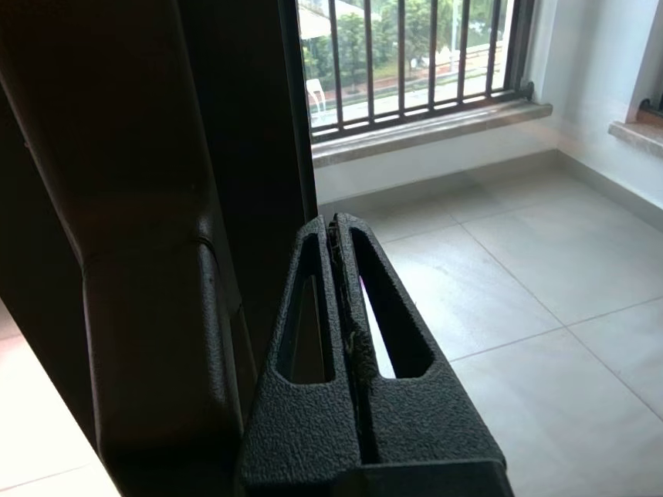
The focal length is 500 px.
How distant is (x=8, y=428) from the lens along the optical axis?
1.166 metres

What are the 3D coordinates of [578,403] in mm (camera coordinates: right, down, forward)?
(597, 375, 1245)

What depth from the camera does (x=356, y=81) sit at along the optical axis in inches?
71.83

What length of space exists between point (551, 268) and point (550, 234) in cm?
17.3

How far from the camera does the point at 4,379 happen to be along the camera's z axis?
50.07 inches

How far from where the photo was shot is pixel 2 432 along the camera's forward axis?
115.9 centimetres

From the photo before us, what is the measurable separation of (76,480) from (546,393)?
1.135m

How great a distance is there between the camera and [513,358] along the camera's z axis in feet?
4.418

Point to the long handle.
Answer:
[142, 277]

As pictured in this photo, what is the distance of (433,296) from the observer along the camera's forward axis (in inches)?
59.85

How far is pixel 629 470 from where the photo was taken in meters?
1.117

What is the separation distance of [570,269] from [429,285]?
448mm

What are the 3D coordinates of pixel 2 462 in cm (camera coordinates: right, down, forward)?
(-77.5, 50.6, 110.2)

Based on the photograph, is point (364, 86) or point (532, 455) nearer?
point (532, 455)

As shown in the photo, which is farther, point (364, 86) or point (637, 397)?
point (364, 86)

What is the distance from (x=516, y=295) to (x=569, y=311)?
5.74 inches

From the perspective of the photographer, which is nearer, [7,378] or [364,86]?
[7,378]

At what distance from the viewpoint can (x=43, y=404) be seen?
1.219 meters
